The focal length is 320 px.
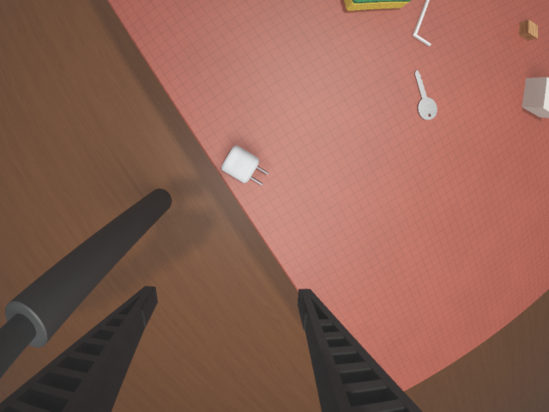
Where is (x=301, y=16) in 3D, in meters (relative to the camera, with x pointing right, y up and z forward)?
(0.031, 0.199, 0.296)

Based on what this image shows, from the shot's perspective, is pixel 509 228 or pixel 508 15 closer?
pixel 508 15

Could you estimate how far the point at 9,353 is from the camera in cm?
29.3

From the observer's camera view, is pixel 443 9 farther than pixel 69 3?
No

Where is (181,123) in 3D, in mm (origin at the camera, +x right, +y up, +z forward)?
(-323, 290, 1055)

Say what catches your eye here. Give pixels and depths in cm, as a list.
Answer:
- hex key (419, 23): 29.5 cm
- cube (528, 30): 28.0 cm
- plug (242, 165): 30.9 cm
- block (543, 97): 28.5 cm

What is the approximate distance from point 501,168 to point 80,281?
0.697 metres

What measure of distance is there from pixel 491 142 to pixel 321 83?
0.235 m

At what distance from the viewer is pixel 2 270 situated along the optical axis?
118.5 centimetres

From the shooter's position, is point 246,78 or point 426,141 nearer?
point 246,78

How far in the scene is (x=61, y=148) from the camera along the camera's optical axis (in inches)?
41.34

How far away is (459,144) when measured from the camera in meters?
0.338

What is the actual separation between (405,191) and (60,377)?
36.2 centimetres

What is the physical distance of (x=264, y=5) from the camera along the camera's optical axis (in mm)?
291

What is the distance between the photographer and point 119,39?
0.956 metres

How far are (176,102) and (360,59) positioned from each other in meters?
0.203

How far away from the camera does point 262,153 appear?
13.14 inches

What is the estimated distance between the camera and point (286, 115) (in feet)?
1.063
